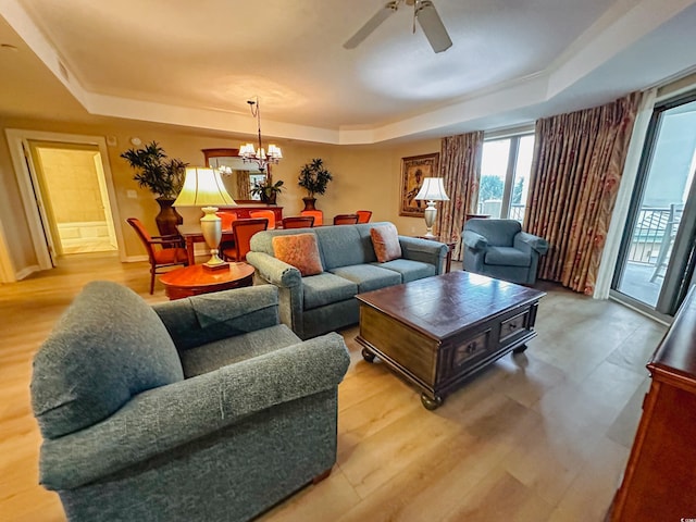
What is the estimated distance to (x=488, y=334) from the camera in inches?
71.4

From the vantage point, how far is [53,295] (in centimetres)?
336

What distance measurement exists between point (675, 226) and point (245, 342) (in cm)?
411

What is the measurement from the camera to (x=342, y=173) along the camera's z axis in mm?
6664

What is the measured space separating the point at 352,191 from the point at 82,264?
5.31 metres

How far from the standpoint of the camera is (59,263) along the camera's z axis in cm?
481

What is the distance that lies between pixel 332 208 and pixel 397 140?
213 centimetres

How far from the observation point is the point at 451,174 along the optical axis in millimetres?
5215

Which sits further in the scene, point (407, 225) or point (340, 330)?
point (407, 225)

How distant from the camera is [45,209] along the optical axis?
15.5 ft

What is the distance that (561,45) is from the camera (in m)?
2.63

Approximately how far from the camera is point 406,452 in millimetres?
1379

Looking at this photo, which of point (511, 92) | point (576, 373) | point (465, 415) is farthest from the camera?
point (511, 92)

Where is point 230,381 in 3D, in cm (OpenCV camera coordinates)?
(-36, 36, 85)

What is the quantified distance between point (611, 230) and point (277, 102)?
15.3ft

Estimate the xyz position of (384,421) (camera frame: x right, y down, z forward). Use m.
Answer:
(0.20, 0.89, 1.57)

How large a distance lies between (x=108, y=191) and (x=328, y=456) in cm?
566

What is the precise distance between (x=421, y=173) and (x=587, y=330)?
4.15 metres

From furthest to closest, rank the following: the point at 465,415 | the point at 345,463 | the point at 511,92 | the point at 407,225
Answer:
the point at 407,225
the point at 511,92
the point at 465,415
the point at 345,463

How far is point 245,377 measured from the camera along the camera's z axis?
34.4 inches

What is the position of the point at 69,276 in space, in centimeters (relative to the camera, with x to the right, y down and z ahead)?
(-400, 23, 406)

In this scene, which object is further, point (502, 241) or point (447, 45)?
point (502, 241)
